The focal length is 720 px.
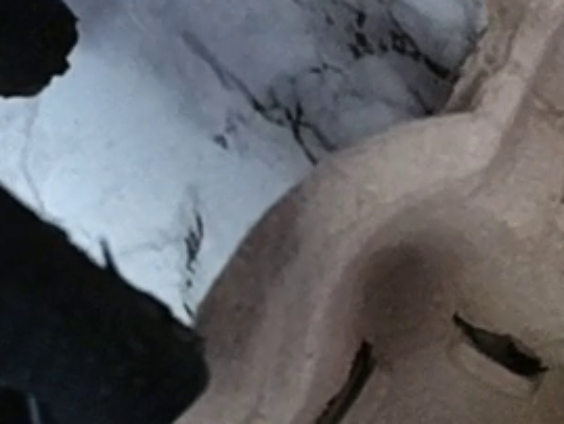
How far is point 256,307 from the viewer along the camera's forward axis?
0.083 m

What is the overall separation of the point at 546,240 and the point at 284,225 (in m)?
0.036

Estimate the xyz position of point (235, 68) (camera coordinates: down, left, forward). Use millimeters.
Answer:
(-27, 8, 136)

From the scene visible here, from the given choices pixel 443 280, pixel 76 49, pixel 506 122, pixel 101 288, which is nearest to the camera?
pixel 101 288

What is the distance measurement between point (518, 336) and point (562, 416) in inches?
0.87

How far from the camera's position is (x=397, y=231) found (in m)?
0.091

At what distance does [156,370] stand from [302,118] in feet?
0.284

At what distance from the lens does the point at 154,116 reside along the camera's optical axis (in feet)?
0.444

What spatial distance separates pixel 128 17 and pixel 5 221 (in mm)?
102

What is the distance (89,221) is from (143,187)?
0.013 metres

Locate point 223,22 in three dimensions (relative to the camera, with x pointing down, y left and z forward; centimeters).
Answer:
(-3.6, 1.1, 13.5)

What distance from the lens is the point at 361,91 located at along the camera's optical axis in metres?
0.138

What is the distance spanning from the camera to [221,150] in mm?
137

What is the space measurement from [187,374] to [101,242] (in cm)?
8.0

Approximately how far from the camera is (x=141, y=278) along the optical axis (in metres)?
0.137

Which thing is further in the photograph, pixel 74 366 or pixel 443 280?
pixel 443 280

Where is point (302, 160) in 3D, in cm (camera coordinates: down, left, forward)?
(-1.0, -0.4, 13.8)

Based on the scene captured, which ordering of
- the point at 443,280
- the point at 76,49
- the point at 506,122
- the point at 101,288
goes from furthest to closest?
the point at 76,49 > the point at 443,280 > the point at 506,122 > the point at 101,288

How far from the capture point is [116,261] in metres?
0.137

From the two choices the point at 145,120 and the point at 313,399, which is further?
the point at 145,120

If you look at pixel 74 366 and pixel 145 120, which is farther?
pixel 145 120

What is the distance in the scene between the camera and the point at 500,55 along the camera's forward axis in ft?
0.285

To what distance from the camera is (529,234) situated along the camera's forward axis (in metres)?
0.093
